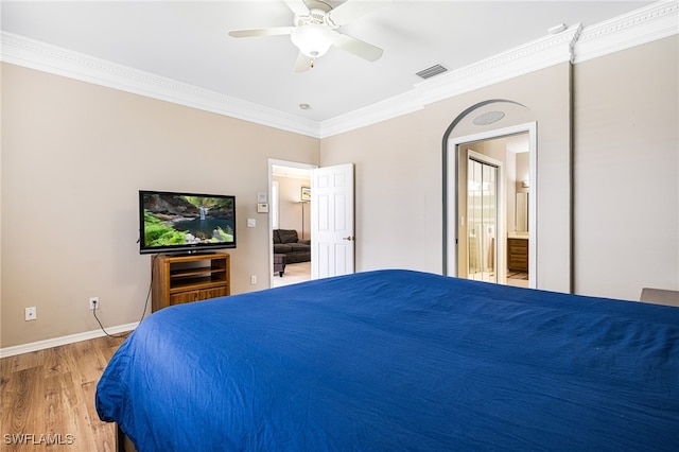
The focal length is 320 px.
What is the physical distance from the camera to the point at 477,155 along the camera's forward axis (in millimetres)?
4574

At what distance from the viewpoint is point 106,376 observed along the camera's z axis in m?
1.35

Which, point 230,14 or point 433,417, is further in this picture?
point 230,14

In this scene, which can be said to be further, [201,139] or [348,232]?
[348,232]

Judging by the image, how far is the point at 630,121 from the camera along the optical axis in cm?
256

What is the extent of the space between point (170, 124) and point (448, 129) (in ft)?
10.5

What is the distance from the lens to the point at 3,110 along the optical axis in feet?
9.02

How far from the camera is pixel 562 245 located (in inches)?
111

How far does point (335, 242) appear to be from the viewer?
483 centimetres

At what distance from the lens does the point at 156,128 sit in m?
3.59

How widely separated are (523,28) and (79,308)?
4793mm

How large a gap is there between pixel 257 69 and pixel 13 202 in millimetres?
2511

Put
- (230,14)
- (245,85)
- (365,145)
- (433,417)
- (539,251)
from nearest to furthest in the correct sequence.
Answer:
(433,417), (230,14), (539,251), (245,85), (365,145)

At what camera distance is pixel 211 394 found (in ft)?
2.73

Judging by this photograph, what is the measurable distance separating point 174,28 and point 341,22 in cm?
146

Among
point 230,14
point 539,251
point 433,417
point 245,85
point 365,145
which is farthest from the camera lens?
point 365,145

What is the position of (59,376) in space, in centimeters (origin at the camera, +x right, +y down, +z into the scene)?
(-212, 114, 242)

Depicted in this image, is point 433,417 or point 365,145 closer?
point 433,417

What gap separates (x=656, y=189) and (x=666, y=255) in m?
0.51

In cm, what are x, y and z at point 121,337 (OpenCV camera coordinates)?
(-221, 114, 325)

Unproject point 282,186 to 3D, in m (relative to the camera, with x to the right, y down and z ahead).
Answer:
(-1.67, -1.17, 9.41)

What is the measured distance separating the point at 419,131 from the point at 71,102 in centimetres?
370

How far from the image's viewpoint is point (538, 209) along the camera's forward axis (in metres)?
2.96
